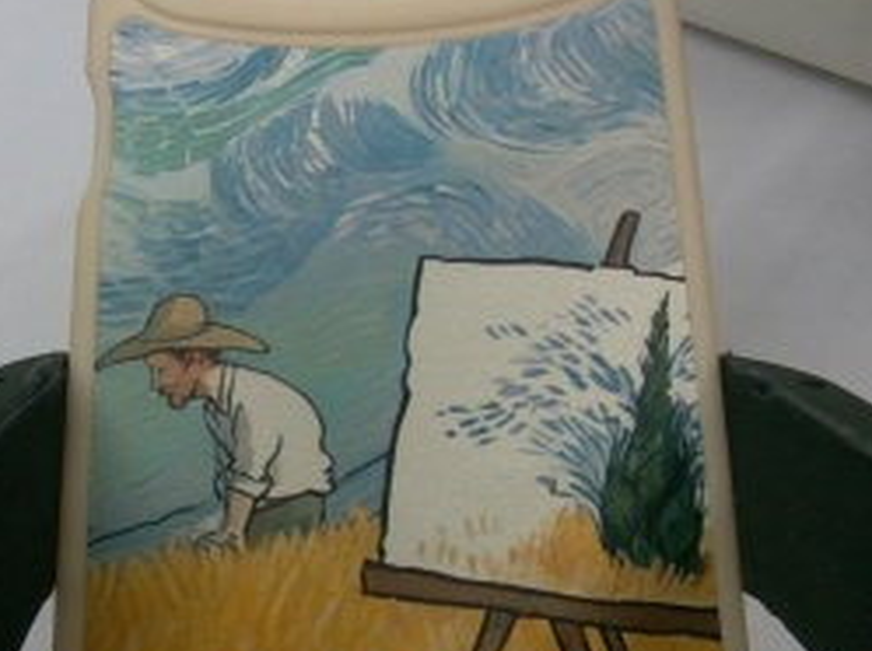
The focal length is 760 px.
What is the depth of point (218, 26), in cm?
9.2
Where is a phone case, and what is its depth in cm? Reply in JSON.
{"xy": [400, 565], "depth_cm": 7.7}
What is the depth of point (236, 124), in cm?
8.9
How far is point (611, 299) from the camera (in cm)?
8.4
